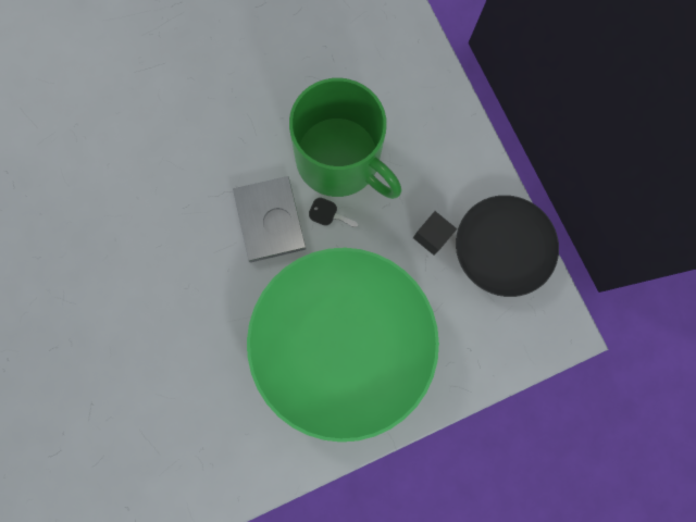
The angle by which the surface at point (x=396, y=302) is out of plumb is 53°.
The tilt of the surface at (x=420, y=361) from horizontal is 49°.
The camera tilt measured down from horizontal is 80°.
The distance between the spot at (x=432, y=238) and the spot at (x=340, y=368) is 151 millimeters.
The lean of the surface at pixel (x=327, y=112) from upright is 0°.
